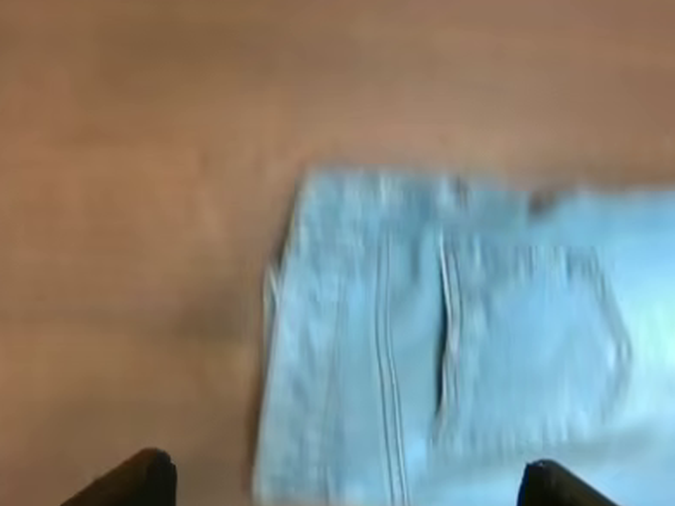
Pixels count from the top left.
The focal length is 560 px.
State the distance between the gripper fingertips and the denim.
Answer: 32.0 centimetres
